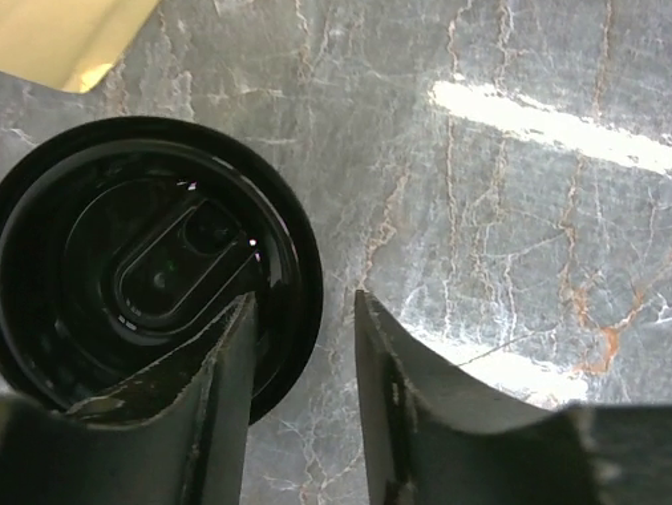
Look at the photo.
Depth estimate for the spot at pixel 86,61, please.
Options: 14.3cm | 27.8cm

14.3cm

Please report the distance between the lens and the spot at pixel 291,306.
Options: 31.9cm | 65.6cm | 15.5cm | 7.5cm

15.5cm

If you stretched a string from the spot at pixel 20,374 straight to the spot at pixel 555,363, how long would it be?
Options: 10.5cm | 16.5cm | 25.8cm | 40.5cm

16.5cm

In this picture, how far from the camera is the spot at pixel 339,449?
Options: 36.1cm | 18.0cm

18.0cm

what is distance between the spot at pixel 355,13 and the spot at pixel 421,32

2.2cm

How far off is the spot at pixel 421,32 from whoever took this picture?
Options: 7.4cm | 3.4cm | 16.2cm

16.2cm

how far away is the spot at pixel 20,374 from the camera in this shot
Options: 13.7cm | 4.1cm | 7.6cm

13.7cm

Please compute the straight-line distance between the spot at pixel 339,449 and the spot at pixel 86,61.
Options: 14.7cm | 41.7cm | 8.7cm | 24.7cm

14.7cm

